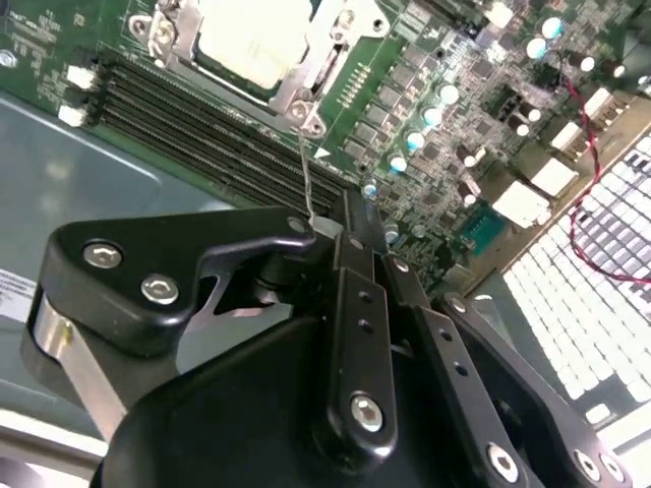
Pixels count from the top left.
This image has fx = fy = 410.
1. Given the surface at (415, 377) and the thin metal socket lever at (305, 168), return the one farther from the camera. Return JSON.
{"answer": "thin metal socket lever at (305, 168)"}
